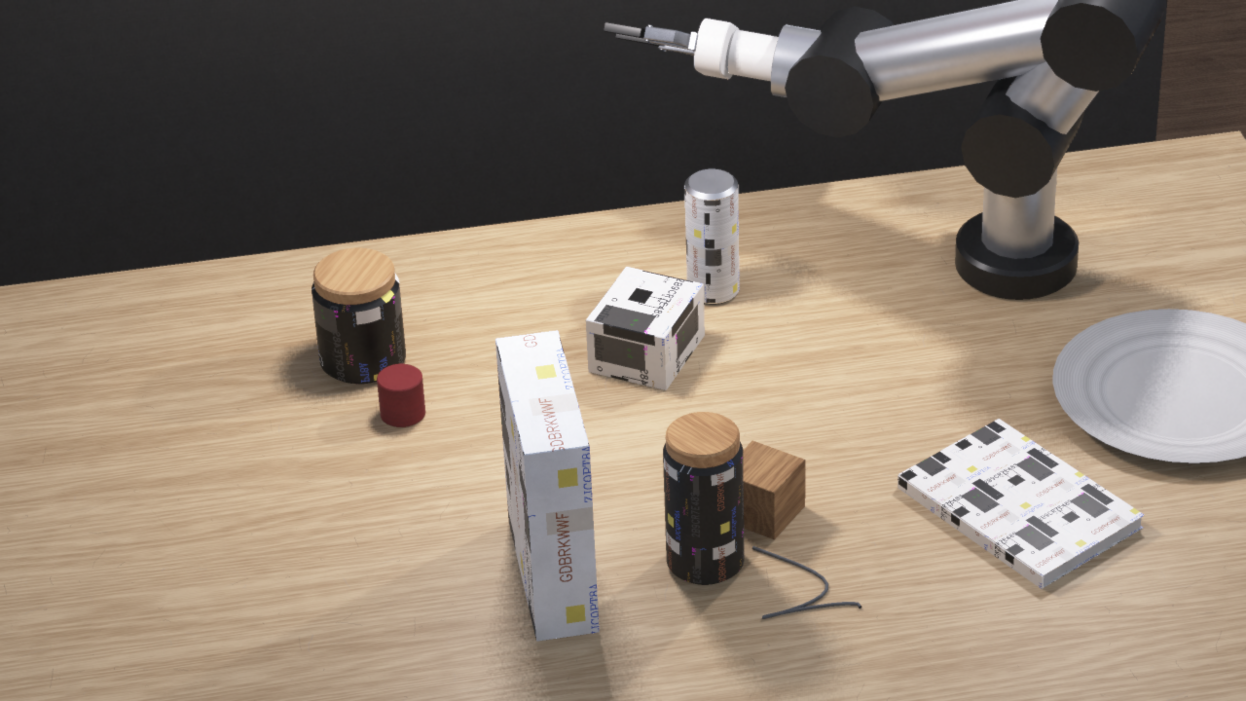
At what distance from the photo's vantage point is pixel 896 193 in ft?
10.555

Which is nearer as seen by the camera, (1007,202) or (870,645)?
(870,645)

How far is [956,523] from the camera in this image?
2767 mm

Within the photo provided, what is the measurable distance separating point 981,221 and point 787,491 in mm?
485

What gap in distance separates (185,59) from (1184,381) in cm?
115.6

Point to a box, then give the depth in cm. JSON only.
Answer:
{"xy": [645, 328], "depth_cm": 292.8}

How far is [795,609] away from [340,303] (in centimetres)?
55.8

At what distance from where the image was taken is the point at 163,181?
342.8 cm

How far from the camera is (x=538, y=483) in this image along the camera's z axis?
100.92 inches

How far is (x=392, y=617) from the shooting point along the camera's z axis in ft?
8.857

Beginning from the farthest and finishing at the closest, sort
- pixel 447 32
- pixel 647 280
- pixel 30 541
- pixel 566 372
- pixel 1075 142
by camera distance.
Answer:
pixel 1075 142, pixel 447 32, pixel 647 280, pixel 30 541, pixel 566 372

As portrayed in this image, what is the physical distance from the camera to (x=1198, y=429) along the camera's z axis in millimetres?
2870

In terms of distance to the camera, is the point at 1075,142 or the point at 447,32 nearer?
the point at 447,32

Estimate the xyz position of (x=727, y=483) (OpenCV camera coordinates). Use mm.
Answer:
(91, 116, 2652)

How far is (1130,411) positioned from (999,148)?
0.948ft

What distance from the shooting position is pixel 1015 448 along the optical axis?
9.311ft

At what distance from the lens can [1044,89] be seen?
2.924 meters

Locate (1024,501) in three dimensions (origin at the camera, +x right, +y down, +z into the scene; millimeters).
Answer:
(367, 138, 2775)
